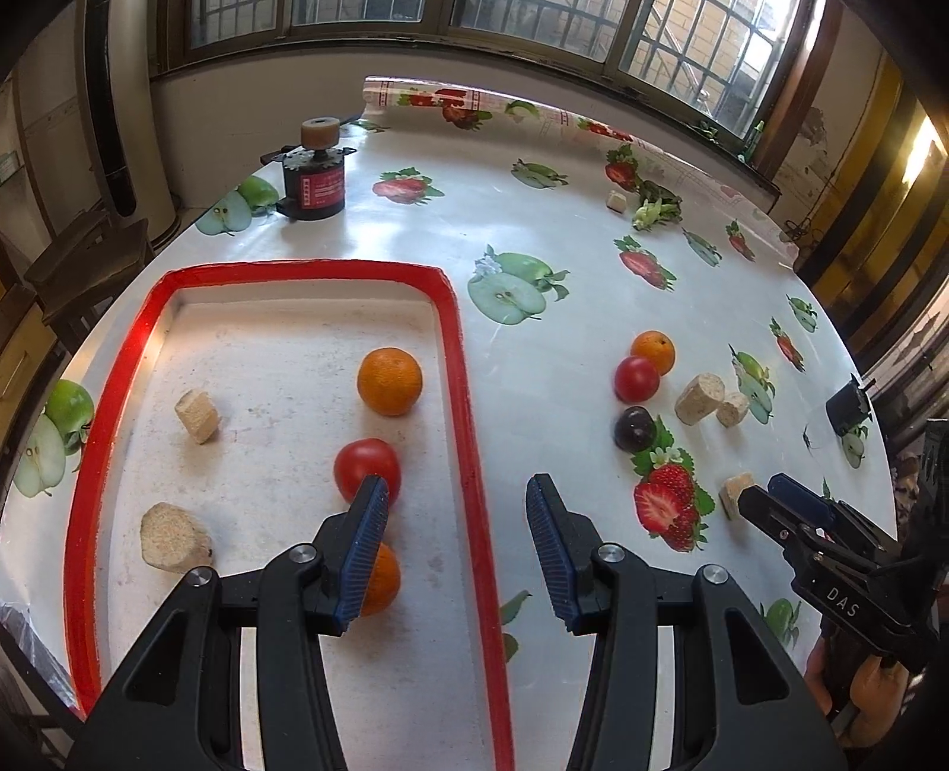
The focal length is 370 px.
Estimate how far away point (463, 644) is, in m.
0.138
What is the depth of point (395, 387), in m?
0.178
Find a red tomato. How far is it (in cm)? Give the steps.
Pixel: (360, 459)
Endpoints: (333, 467), (400, 473)
Apparent size = sqrt((400 - 333)**2 + (473 - 467)**2) = 67 px
Actual size ~ 3.0 cm
Distance = focal length * actual size / apparent size = 370 * 3.0 / 67 = 16.6 cm
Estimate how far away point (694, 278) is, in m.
0.356
